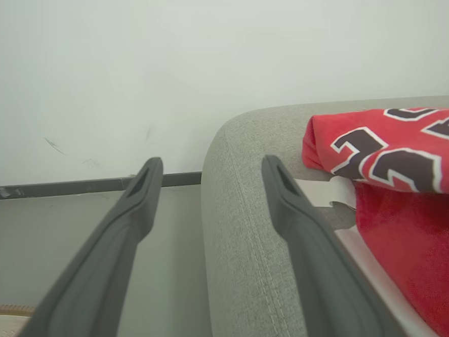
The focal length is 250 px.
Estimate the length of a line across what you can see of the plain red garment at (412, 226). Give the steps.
Real size ~ 12.6 cm
Edge pixels: (412, 109), (412, 305)
Size in the image = 305 - 109 = 196 px
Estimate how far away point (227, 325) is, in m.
0.246
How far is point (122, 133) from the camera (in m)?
0.739
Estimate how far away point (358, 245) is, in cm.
18.9
